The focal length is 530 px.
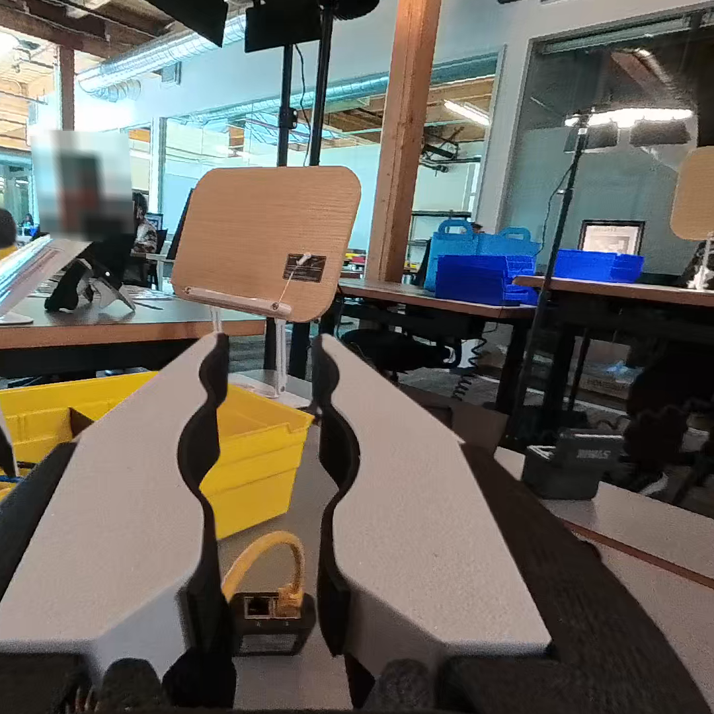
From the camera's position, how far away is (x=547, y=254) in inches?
163.84

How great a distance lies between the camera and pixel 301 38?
0.970m

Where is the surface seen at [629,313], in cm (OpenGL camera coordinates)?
(78.7, 12.0, -177.8)

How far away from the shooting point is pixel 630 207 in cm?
386.4

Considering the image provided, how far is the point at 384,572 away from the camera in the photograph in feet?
0.235

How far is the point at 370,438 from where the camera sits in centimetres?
9.7

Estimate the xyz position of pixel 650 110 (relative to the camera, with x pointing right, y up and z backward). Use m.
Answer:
(0.790, 0.681, -1.699)

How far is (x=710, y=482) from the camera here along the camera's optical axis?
271.5 cm

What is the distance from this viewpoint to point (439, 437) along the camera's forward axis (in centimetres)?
10.0

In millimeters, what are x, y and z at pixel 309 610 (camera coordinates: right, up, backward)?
(-32, -152, -308)

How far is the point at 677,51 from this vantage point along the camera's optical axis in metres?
3.766

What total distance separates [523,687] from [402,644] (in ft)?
0.045

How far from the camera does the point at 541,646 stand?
0.066m

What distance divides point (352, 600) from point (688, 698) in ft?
0.122
